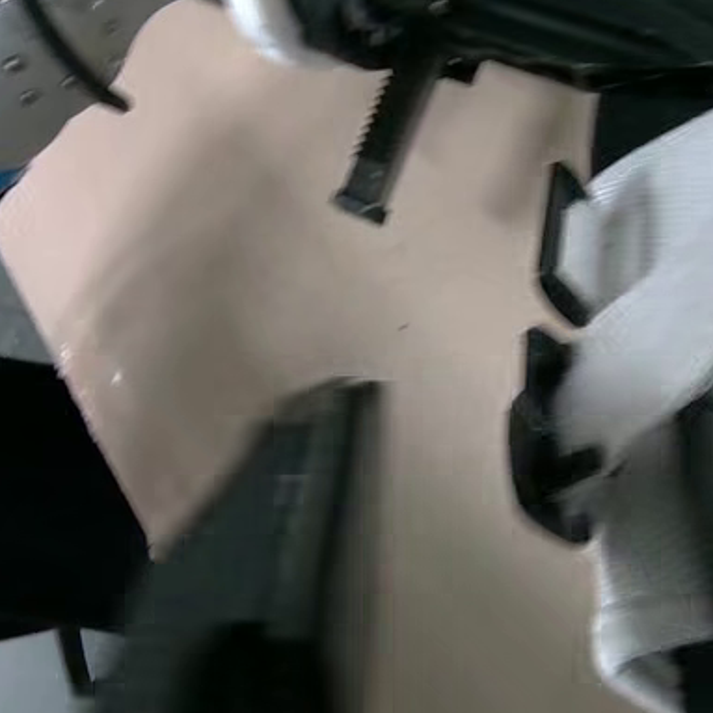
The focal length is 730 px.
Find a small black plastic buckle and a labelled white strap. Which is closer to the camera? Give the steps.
Small black plastic buckle: at (540, 473), depth ≈ 8.9 cm
Labelled white strap: at (648, 231), depth ≈ 14.0 cm
Comparison: 8.9 < 14.0
Answer: small black plastic buckle
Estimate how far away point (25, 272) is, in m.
0.351
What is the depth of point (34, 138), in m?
0.207
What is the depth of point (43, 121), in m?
0.204
